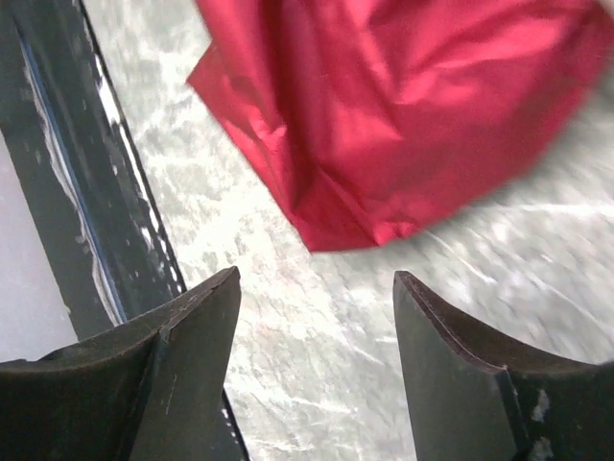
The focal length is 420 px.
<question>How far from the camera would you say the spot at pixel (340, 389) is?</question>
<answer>around 10.2 in</answer>
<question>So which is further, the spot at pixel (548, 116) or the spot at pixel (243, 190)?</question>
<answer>the spot at pixel (243, 190)</answer>
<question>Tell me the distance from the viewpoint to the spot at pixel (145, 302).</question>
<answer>around 12.3 in</answer>
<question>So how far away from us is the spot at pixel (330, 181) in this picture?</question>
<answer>around 7.5 in</answer>
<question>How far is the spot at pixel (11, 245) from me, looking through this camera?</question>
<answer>around 14.3 in</answer>
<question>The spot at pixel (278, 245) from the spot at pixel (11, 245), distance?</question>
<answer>around 10.0 in</answer>
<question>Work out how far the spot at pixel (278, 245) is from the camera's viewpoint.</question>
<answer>around 10.4 in</answer>
